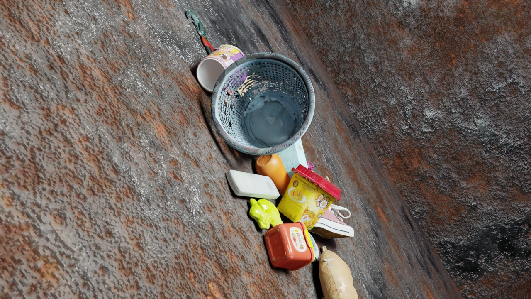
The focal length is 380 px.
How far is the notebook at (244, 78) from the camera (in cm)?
111.7
